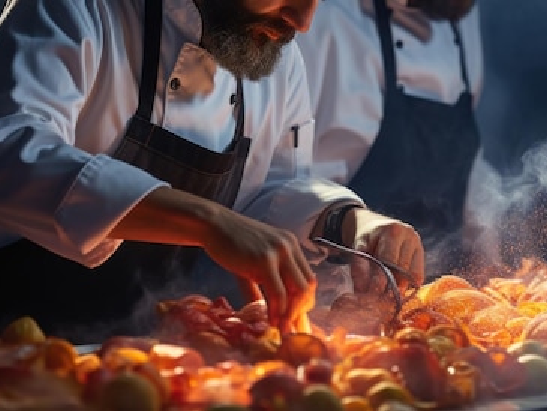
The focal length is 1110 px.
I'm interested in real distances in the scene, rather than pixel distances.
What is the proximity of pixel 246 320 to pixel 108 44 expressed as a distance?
29.1 inches

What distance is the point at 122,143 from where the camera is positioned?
96.2 inches

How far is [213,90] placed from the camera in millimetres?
2564

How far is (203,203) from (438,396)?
20.4 inches

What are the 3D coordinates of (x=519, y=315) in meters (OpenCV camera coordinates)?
(0.49, 0.22, 2.19)

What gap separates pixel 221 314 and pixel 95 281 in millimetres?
631

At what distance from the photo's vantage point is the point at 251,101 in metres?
2.67

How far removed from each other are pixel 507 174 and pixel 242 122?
2453 millimetres

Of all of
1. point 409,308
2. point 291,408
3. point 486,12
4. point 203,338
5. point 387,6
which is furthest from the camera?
point 486,12

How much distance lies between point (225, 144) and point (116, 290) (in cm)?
43

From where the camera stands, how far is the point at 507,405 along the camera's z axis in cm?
160

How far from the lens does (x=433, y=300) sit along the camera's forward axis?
2275mm

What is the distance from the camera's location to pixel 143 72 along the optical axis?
2.44 metres

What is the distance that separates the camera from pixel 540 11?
16.2ft

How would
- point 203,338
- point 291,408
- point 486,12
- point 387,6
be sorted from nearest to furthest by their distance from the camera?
point 291,408, point 203,338, point 387,6, point 486,12

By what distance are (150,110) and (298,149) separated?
0.53 meters

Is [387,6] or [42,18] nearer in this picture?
[42,18]

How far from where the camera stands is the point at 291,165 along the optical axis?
9.33 ft

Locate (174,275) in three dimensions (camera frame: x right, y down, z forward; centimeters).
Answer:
(-24, 17, 270)

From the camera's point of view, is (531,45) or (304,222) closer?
(304,222)

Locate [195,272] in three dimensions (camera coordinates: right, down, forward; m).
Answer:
(-0.21, 0.18, 2.99)

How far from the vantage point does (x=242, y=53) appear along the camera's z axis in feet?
7.95

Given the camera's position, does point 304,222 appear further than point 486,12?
No
